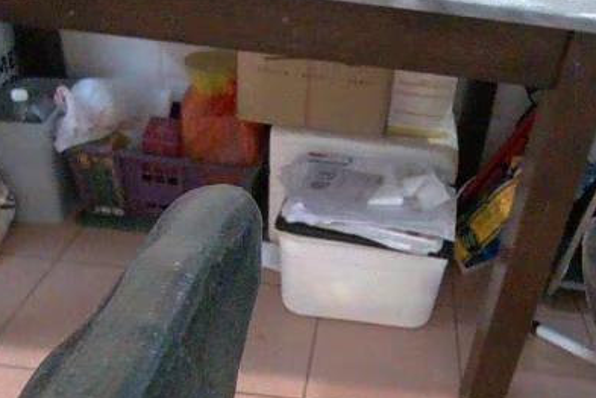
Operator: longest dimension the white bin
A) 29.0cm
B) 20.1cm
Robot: A
